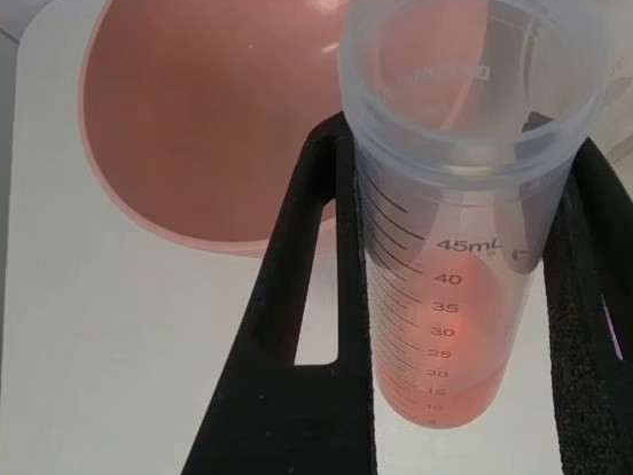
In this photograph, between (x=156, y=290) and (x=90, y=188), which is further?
(x=90, y=188)

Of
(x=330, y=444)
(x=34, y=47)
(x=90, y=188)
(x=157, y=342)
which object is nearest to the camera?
(x=330, y=444)

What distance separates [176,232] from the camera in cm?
23.4

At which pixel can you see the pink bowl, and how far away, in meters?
[211, 75], 0.309 meters

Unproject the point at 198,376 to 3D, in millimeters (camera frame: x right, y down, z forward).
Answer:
(-45, 54, 306)

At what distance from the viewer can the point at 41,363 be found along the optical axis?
1.113 feet

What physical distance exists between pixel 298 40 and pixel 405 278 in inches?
8.42

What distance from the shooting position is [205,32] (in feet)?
0.994

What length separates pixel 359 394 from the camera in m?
0.078

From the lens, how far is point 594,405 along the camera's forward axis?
7.8 cm

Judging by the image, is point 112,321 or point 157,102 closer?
point 157,102

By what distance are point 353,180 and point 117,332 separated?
23.9 centimetres

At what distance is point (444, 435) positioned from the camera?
0.261m

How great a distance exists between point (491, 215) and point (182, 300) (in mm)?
236

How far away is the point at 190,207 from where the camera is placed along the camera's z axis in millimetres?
272

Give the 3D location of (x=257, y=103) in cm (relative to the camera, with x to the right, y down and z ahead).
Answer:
(-2.4, -5.7, 31.5)

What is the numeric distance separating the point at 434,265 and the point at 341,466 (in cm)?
4.5

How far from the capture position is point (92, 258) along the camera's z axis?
1.127 ft
